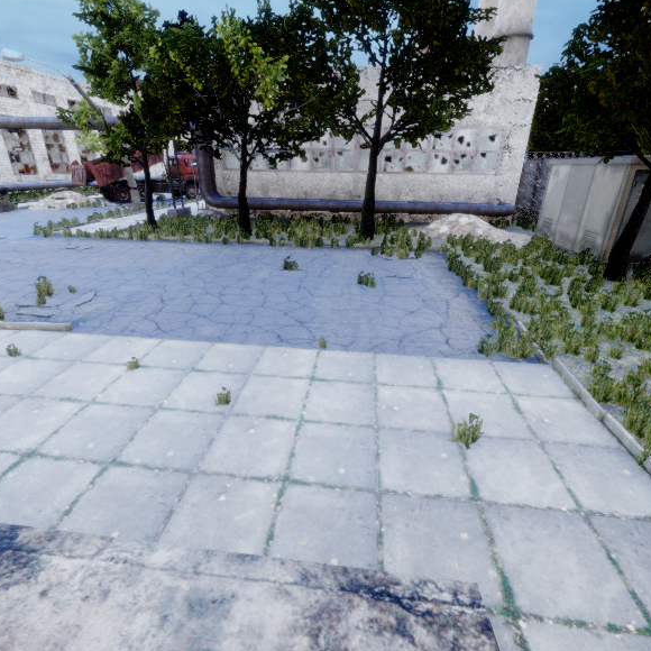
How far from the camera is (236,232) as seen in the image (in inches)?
655

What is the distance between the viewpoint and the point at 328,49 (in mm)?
12517

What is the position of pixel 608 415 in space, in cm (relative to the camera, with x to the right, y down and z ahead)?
(372, 118, 478)

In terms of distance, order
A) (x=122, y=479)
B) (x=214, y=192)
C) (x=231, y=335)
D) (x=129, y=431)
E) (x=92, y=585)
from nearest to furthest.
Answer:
(x=92, y=585)
(x=122, y=479)
(x=129, y=431)
(x=231, y=335)
(x=214, y=192)

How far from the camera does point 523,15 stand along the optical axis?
25.1 m

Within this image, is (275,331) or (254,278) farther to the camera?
(254,278)

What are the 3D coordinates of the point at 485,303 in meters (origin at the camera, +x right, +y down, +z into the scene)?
(3.98, -0.56, 8.93)

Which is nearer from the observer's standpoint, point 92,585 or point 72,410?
point 92,585

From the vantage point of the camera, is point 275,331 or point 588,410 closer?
point 588,410

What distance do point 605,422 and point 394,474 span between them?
3.06 meters

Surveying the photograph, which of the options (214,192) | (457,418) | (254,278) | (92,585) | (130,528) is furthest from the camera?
(214,192)

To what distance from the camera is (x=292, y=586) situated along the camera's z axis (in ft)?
9.60

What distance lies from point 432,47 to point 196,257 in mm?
11297

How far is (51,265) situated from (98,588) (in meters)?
11.9

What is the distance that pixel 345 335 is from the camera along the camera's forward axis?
719cm

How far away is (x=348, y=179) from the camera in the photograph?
20.9 metres

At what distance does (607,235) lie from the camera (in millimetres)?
12213

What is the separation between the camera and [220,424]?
4.71m

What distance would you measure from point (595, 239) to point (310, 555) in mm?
14698

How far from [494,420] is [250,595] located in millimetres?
3592

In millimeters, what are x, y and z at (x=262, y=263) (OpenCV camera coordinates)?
(-2164, -2149, 12176)

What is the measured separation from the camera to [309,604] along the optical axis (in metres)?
2.79

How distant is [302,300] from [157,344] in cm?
354
